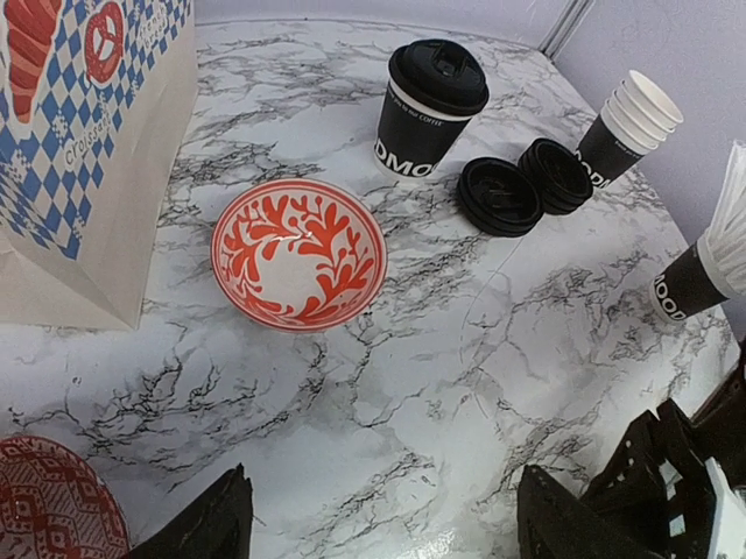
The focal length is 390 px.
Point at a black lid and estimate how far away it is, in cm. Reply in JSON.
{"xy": [436, 70], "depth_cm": 27.9}
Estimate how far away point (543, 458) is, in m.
0.284
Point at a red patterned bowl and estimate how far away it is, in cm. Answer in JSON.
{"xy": [298, 249], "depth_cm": 29.4}
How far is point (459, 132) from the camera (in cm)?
32.0
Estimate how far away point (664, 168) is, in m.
0.575
